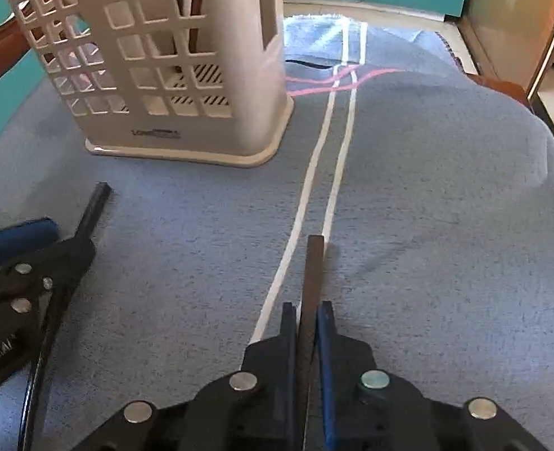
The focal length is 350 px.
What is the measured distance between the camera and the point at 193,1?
0.371 ft

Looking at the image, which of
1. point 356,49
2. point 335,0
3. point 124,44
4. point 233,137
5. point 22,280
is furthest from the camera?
point 335,0

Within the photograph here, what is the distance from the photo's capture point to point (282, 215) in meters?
0.158

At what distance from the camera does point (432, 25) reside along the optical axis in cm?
114.0

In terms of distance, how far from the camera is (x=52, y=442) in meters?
0.104

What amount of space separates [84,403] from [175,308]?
6.0cm

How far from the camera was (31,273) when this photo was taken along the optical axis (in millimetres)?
107

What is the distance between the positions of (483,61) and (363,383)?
4.061 feet

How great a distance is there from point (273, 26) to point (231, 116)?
49 millimetres

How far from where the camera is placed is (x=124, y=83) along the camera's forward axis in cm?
15.0

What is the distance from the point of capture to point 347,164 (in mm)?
167

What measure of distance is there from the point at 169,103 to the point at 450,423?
16.6 centimetres

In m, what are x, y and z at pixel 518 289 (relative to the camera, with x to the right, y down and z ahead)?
(0.101, 0.027, 0.119)

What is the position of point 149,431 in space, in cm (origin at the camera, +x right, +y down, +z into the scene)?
(-2.8, 4.2, 6.0)

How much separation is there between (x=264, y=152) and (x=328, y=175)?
3.6cm

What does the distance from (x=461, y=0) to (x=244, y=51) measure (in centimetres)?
144.6

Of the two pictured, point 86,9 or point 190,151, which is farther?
point 190,151

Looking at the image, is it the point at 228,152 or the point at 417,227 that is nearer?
the point at 417,227

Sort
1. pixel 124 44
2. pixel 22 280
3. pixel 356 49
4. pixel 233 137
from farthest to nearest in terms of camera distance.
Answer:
1. pixel 356 49
2. pixel 233 137
3. pixel 124 44
4. pixel 22 280

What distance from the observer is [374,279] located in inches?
5.26

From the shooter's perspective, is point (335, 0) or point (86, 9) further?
point (335, 0)

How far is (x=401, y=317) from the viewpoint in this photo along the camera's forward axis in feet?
0.405

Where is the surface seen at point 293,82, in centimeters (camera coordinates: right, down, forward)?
(0.9, -9.1, 20.9)
